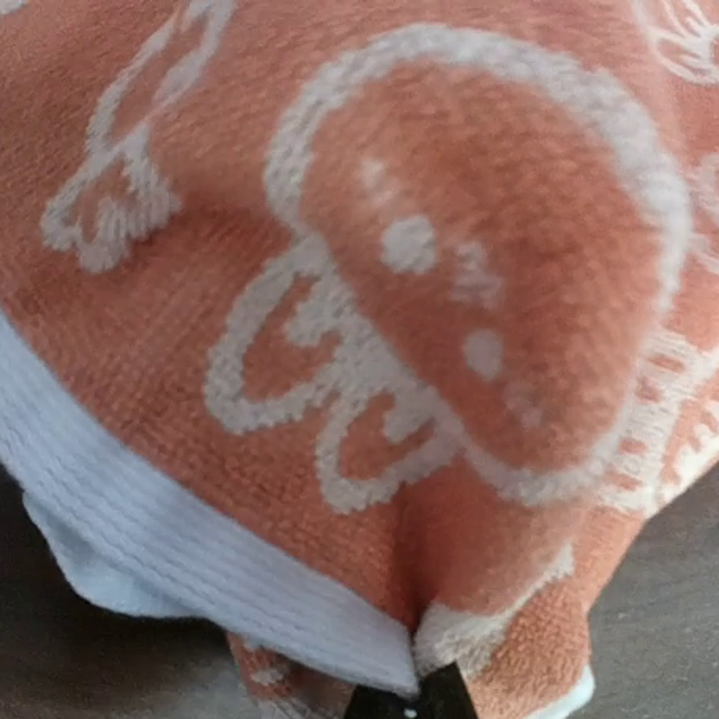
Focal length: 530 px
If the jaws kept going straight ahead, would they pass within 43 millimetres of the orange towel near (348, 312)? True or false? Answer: False
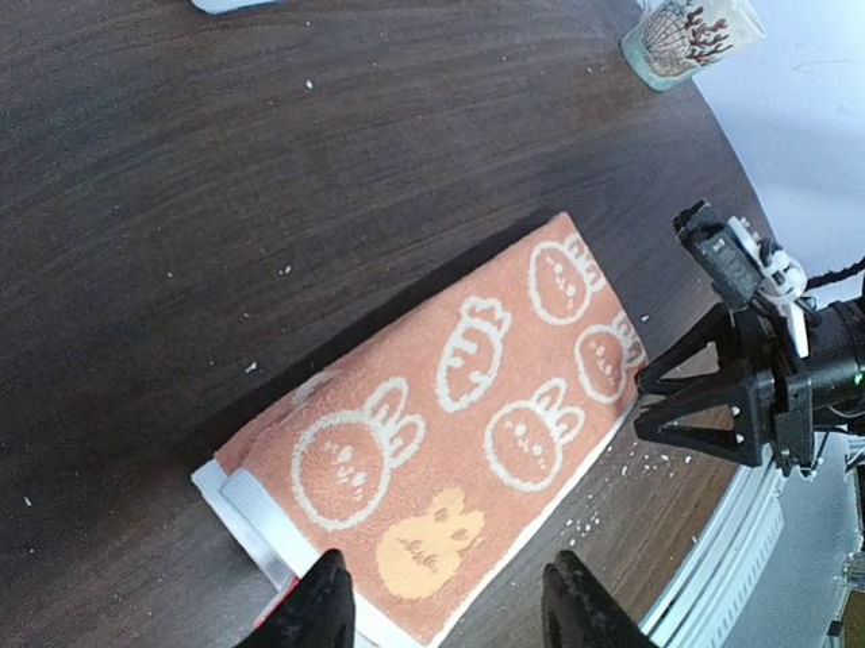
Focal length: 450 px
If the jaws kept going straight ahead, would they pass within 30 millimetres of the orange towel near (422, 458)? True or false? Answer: False
